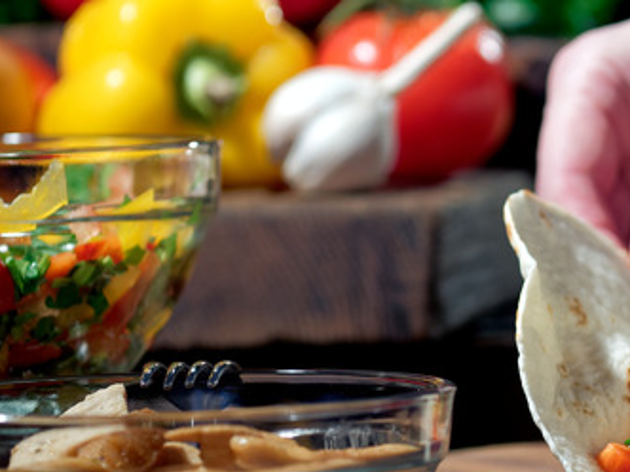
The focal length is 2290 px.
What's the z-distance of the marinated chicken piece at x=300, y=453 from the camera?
674 millimeters

